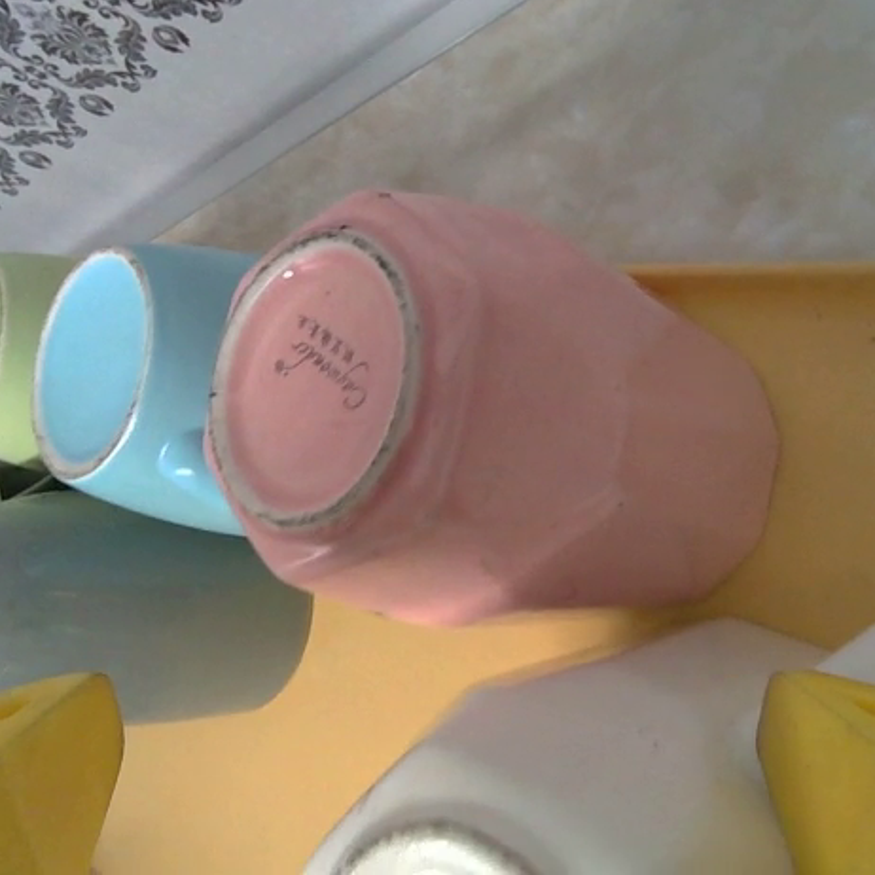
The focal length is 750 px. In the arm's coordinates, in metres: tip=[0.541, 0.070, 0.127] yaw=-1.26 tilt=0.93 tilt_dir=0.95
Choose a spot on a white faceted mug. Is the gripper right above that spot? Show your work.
White faceted mug: pixel (644, 750)
Going straight down, the gripper lands at: (459, 707)
Offset right in the picture ≈ 0.020 m
Offset up in the picture ≈ -0.005 m
Picture right, in the arm's axes = (cos(yaw), sin(yaw)) = (cos(-1.26), sin(-1.26)) = (0.306, -0.952)
Picture up, in the arm's axes = (-sin(yaw), cos(yaw)) = (0.952, 0.306)
Move = offset right × picture right + offset up × picture up = 0.020 × (0.306, -0.952) + (-0.005) × (0.952, 0.306) = (0.001, -0.021) m
Target = tip + move = (0.541, 0.070) + (0.001, -0.021) = (0.542, 0.049) m
Length of the move = √(0.001² + (-0.021)²) = 0.021 m
Lined up (within 0.02 m)? 0.021 ≥ 0.02, so no
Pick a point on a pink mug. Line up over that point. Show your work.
Pink mug: pixel (493, 423)
Going straight down, the gripper lands at: (459, 707)
Offset right in the picture ≈ 0.007 m
Offset up in the picture ≈ 0.037 m
Picture right, in the arm's axes = (cos(yaw), sin(yaw)) = (cos(-1.26), sin(-1.26)) = (0.306, -0.952)
Picture up, in the arm's axes = (-sin(yaw), cos(yaw)) = (0.952, 0.306)
Move = offset right × picture right + offset up × picture up = 0.007 × (0.306, -0.952) + 0.037 × (0.952, 0.306) = (0.037, 0.005) m
Target = tip + move = (0.541, 0.070) + (0.037, 0.005) = (0.578, 0.075) m
Length of the move = √(0.037² + 0.005²) = 0.037 m
Lined up already (within 0.02 m)? 0.037 ≥ 0.02, so no
